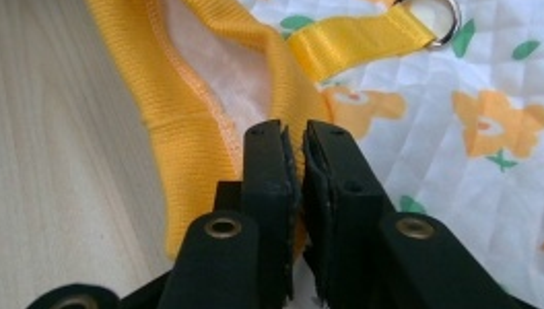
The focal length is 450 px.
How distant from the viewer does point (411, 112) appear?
0.14 m

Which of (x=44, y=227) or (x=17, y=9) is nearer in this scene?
(x=44, y=227)

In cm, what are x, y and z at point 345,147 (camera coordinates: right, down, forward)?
(1.4, -0.1, 8.6)

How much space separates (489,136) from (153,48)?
4.32 inches

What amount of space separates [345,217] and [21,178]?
0.13 meters

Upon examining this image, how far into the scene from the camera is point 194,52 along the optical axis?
0.386 ft

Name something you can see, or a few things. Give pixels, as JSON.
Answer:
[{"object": "ring", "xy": [429, 15]}, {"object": "yellow ribbed collar", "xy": [205, 104]}]

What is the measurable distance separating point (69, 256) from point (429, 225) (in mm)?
119

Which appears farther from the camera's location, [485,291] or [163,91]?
[163,91]

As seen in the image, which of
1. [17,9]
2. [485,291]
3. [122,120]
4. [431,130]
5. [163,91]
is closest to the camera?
[485,291]

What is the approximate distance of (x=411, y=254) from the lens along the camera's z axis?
63mm

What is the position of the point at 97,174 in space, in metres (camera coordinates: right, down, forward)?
(-0.062, 0.007, 0.158)

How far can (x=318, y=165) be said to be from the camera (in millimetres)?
85

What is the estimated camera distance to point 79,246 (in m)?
0.15

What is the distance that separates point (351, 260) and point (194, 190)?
41 mm

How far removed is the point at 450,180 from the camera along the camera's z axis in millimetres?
130

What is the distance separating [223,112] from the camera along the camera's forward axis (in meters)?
0.11

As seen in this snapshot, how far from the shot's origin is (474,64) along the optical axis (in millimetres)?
166
